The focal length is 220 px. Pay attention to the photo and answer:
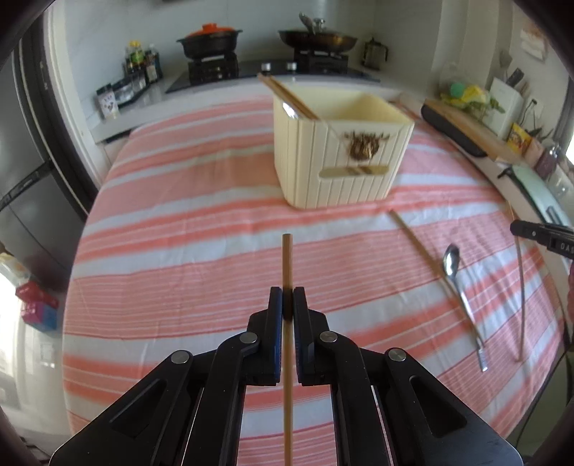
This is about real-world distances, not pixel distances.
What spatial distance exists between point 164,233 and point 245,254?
0.116 meters

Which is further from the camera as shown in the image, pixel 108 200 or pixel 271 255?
pixel 108 200

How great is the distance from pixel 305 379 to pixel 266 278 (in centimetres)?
16.9

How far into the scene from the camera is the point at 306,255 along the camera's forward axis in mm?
247

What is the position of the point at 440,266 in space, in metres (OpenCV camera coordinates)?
(0.203, 0.038, 0.238)

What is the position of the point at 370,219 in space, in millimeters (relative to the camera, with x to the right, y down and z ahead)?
(114, -24, 280)

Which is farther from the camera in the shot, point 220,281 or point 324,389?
point 220,281

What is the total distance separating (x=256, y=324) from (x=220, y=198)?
24.1cm

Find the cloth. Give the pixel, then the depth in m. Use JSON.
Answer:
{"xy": [179, 251], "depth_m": 0.244}

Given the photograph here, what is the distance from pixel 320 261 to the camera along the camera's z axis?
243 millimetres

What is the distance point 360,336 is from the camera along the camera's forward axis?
193 mm

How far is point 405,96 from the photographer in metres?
0.569

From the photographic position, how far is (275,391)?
16.1cm

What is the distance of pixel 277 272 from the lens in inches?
9.16

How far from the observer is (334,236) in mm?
262

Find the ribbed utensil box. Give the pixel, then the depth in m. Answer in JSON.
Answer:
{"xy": [337, 157], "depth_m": 0.230}

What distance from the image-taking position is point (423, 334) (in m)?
0.188

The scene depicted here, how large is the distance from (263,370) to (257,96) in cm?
63.5

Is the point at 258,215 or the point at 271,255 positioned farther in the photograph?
the point at 258,215
